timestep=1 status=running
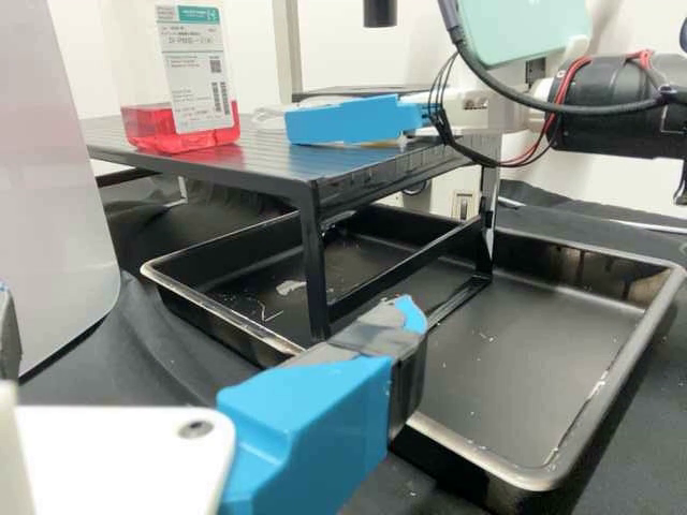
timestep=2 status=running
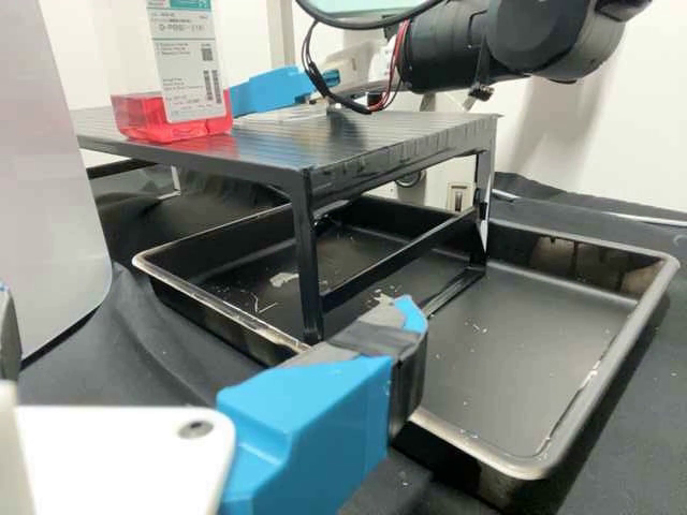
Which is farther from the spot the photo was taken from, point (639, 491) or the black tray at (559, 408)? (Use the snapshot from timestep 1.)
The black tray at (559, 408).

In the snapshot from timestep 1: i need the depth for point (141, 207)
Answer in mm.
713 mm.

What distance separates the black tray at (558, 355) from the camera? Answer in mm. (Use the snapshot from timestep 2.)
347 mm.

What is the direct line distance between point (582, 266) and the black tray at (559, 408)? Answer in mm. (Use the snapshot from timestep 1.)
171 mm.

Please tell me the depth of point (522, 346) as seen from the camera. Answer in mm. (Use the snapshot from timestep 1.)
369 mm.

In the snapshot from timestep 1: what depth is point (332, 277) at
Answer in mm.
501 mm.

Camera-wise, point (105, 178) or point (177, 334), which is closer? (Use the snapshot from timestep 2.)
Point (177, 334).

